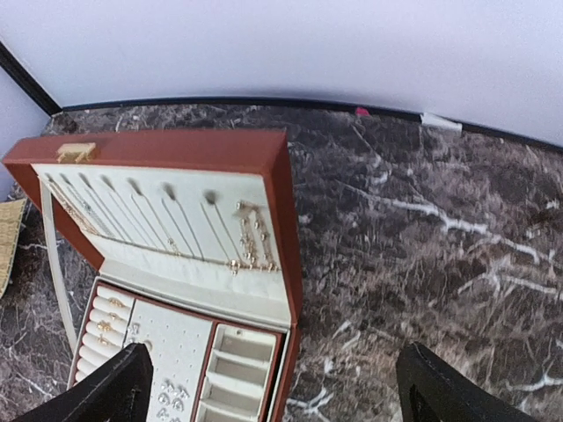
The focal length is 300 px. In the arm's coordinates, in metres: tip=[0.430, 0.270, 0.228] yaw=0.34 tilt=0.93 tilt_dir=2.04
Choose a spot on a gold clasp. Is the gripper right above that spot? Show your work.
Gold clasp: at (71, 153)
Going straight down, the gripper lands at: (311, 357)
Error right in the picture ≈ -0.115 m
Error up in the picture ≈ 0.099 m
Picture right, in the arm's axes = (cos(yaw), sin(yaw)) = (cos(0.34), sin(0.34)) = (0.943, 0.333)
Picture up, in the arm's axes = (-sin(yaw), cos(yaw)) = (-0.333, 0.943)
Move = error right × picture right + error up × picture up = -0.115 × (0.943, 0.333) + 0.099 × (-0.333, 0.943) = (-0.141, 0.055) m
Goal = tip + move = (0.430, 0.270) + (-0.141, 0.055) = (0.289, 0.325) m
Distance to move = √((-0.141)² + 0.055²) = 0.151 m
Lined up (within 0.02 m)? 0.151 ≥ 0.02, so no
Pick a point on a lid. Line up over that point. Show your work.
Lid: at (182, 214)
Going straight down, the gripper lands at: (311, 357)
Error right in the picture ≈ -0.070 m
Error up in the picture ≈ 0.089 m
Picture right, in the arm's axes = (cos(yaw), sin(yaw)) = (cos(0.34), sin(0.34)) = (0.943, 0.333)
Picture up, in the arm's axes = (-sin(yaw), cos(yaw)) = (-0.333, 0.943)
Move = error right × picture right + error up × picture up = -0.070 × (0.943, 0.333) + 0.089 × (-0.333, 0.943) = (-0.096, 0.061) m
Goal = tip + move = (0.430, 0.270) + (-0.096, 0.061) = (0.334, 0.331) m
Distance to move = √((-0.096)² + 0.061²) = 0.114 m
Already lined up (within 0.02 m)? 0.114 ≥ 0.02, so no
